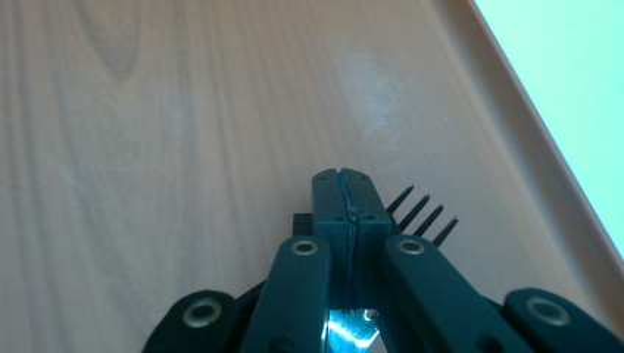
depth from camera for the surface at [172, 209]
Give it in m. 0.111
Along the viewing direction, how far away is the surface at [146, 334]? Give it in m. 0.098
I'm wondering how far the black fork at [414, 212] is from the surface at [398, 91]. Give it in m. 0.053
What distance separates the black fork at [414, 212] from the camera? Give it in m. 0.117
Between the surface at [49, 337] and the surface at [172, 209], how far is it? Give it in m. 0.050
